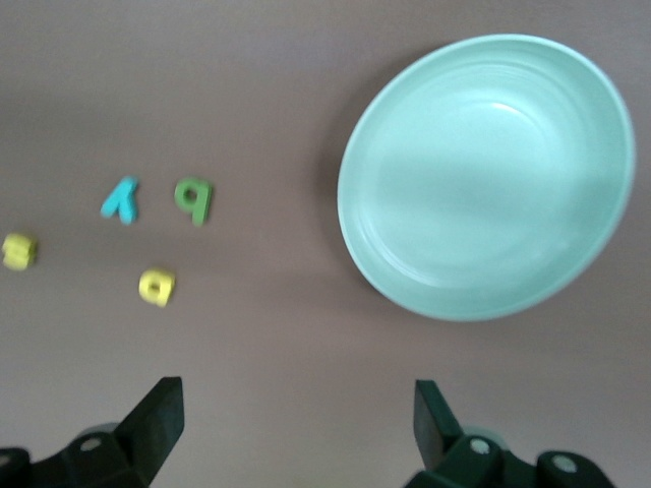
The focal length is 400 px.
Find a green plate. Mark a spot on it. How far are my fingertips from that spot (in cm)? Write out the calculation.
Where the fingertips would meet: at (302, 388), depth ≈ 16.4 cm
Green plate: at (488, 173), depth ≈ 28.1 cm
Ahead = object depth - fingertip depth = 28.1 - 16.4 = 11.7 cm
Right of the fingertips ≈ 12.6 cm
Down from the fingertips ≈ -11.2 cm
Distance = sqrt(ahead^2 + right^2 + down^2) = sqrt(11.7^2 + 12.6^2 + (-11.2)^2) = 20.5 cm
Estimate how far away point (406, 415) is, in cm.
38.0
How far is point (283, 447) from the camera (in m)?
0.400
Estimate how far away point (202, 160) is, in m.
0.286
